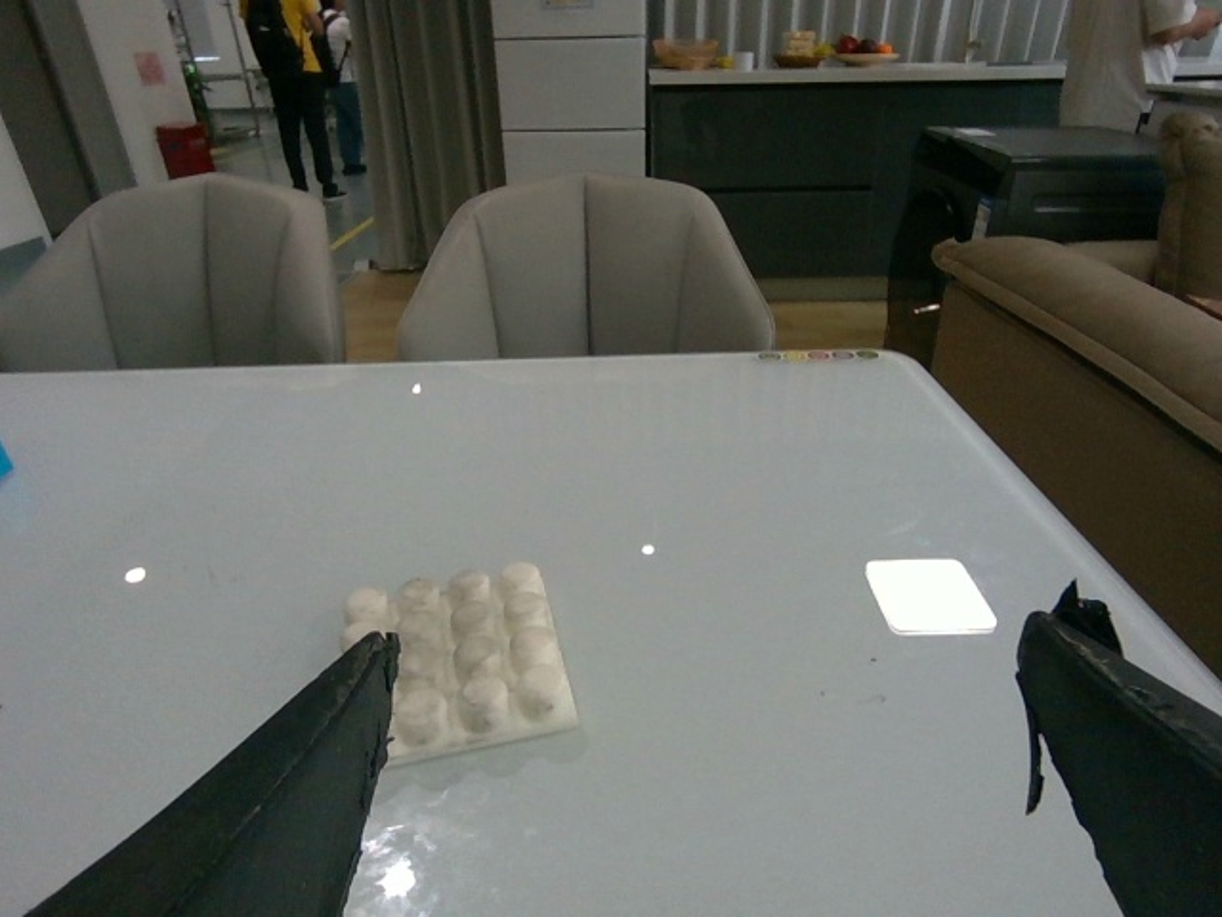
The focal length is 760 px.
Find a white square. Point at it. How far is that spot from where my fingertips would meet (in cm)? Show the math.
Where the fingertips would meet: pixel (671, 638), depth ≈ 10.0 cm
White square: pixel (927, 597), depth ≈ 51.6 cm
Ahead = object depth − fingertip depth = 51.6 − 10.0 = 41.6 cm
Right of the fingertips ≈ 20.7 cm
Down from the fingertips ≈ 6.6 cm
Distance = √(ahead² + right² + down²) = √(41.6² + 20.7² + 6.6²) = 46.9 cm
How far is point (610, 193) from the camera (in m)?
1.013
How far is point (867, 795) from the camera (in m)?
0.384
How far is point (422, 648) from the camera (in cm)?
46.6
